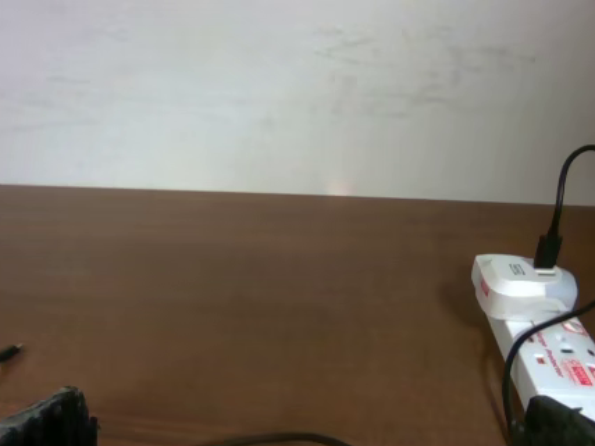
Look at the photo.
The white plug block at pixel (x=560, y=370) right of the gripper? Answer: Yes.
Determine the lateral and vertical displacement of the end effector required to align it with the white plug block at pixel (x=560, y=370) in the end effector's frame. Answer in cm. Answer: Right 17.0 cm, down 13.1 cm.
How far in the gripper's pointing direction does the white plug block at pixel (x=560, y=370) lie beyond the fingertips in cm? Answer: 17.2 cm.
